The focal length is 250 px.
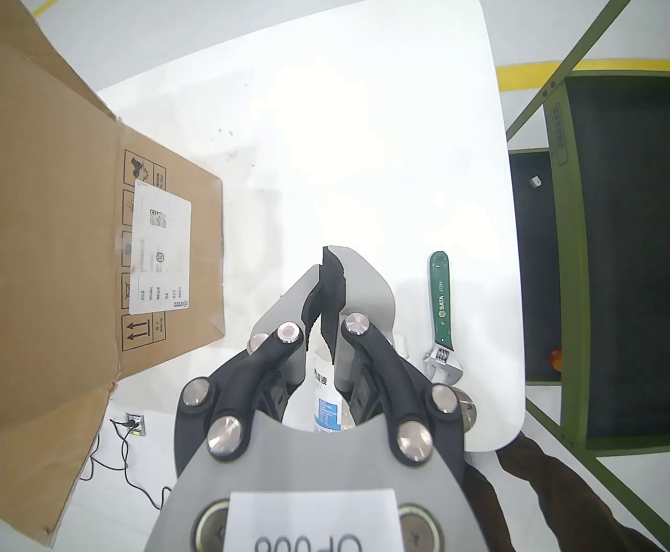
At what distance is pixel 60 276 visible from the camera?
0.17 metres

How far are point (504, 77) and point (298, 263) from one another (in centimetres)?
109.9

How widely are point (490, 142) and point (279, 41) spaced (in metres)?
0.34

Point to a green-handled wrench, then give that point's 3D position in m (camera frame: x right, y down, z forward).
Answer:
[439, 303], at (0.133, 0.044, 0.288)

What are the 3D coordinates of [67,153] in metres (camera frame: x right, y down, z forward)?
(-0.187, -0.082, 0.168)

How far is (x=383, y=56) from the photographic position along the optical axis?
321 mm

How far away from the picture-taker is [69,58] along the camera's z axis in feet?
4.49

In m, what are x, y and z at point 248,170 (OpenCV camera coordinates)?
(-0.113, -0.140, 0.363)

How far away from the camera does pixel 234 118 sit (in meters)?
0.37

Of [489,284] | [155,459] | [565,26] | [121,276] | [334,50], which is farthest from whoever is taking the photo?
[155,459]

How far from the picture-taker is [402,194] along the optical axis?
310 mm

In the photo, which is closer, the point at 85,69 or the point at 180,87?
the point at 180,87

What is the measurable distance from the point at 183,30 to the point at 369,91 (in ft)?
4.88

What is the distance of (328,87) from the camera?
33.8 centimetres

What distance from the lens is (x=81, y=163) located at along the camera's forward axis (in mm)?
180

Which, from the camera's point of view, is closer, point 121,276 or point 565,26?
point 121,276

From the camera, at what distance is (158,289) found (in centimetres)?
25.9

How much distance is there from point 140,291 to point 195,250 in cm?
8.8
